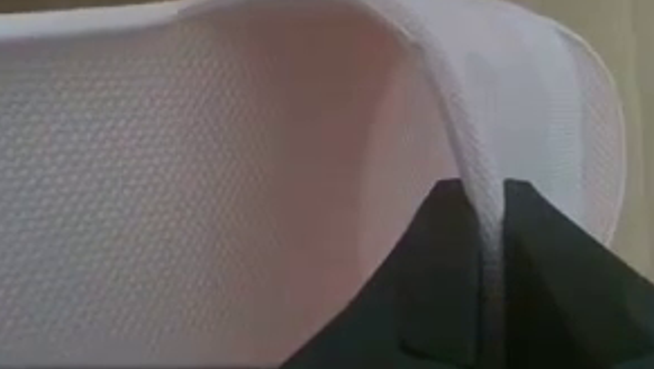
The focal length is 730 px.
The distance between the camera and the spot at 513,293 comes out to 3.5 inches.
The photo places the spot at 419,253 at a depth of 3.1 inches.
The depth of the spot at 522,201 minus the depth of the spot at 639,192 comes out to -7.8 inches.
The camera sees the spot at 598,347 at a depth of 2.5 inches.
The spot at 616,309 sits 2.5 inches from the camera.
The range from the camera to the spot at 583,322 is 2.6 inches.
